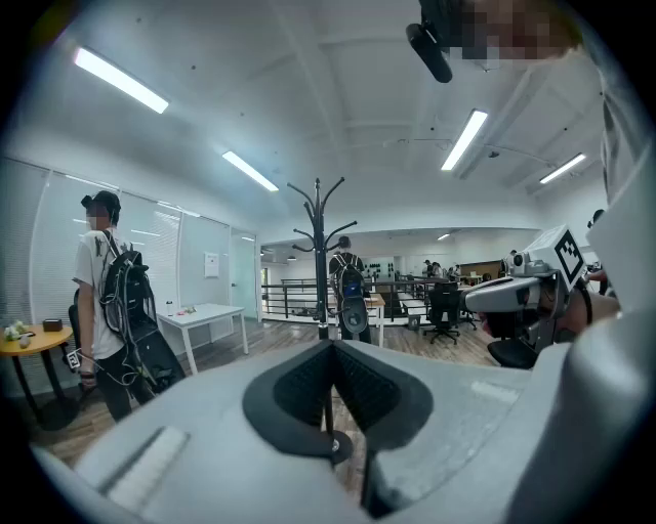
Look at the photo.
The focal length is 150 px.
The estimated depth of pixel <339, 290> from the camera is 1.77 m.
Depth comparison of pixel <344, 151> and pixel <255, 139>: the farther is pixel <344, 151>.
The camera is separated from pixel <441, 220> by 2.77 m.
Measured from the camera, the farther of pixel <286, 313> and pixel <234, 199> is pixel <286, 313>.
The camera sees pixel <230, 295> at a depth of 2.86 m.
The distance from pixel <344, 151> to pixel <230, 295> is 3.75 m.
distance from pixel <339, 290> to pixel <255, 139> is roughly 2.92 m
